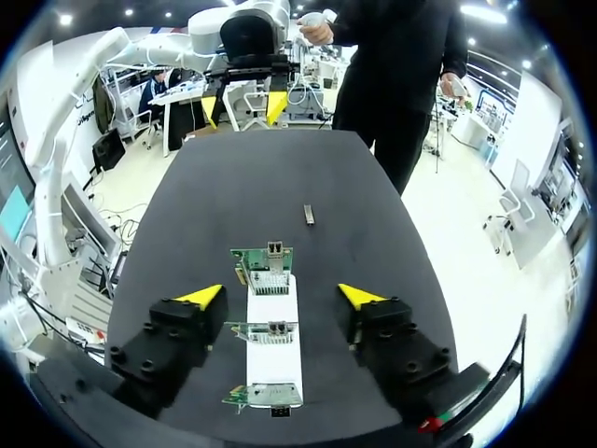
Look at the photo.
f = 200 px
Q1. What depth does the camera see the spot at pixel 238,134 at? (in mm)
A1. Approx. 671 millimeters

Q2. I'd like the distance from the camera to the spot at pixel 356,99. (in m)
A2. Approx. 0.657 meters

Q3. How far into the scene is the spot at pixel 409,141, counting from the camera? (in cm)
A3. Approx. 64.7 centimeters

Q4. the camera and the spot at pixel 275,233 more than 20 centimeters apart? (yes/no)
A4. Yes

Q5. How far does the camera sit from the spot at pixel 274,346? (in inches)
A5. Approx. 9.8 inches

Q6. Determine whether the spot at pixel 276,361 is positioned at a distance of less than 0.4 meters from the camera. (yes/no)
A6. Yes

